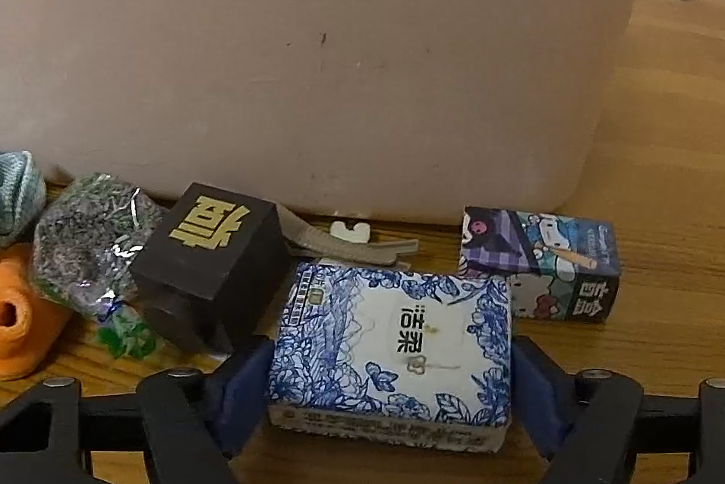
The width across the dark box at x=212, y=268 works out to 1.6 in.
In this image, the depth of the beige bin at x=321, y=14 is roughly 5.2 in.
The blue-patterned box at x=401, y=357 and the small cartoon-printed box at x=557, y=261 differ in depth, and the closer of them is the blue-patterned box.
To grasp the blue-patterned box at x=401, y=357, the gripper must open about 2.2 in.
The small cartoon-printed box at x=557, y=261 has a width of 1.3 in.
